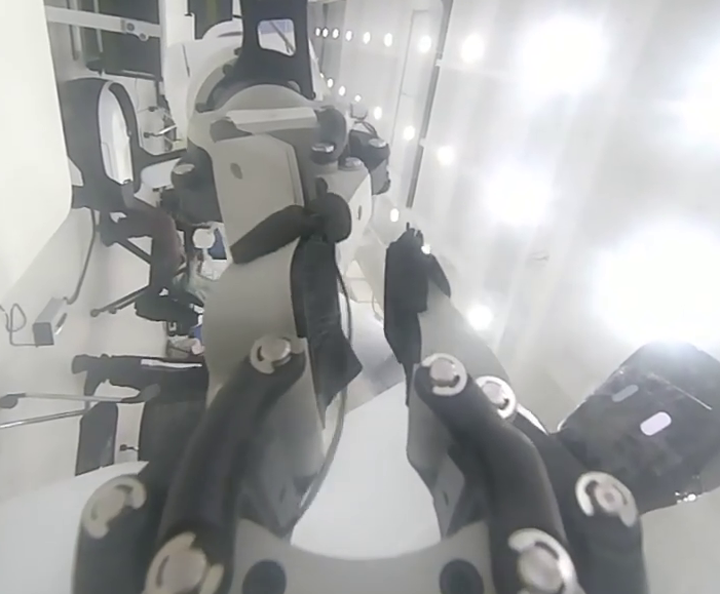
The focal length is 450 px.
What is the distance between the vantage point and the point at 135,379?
294.8 centimetres

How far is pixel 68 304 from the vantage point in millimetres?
2697

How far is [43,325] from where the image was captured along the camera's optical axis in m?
2.35

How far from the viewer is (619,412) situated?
0.59 metres

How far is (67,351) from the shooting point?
8.911 ft

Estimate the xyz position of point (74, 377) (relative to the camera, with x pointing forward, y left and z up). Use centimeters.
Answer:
(287.2, 171.1, -46.2)

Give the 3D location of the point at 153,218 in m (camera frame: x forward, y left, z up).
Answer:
(3.164, 1.413, 0.561)

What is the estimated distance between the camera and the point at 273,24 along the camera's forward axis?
0.23 m

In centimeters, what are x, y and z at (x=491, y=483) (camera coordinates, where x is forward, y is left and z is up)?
(7.6, -2.1, -3.0)

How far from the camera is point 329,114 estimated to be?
192 mm

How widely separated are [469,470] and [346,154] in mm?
140

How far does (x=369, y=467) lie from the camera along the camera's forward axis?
49.6cm

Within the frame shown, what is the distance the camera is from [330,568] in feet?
0.21

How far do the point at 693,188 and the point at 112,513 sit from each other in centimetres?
555.7

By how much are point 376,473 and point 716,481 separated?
0.43m
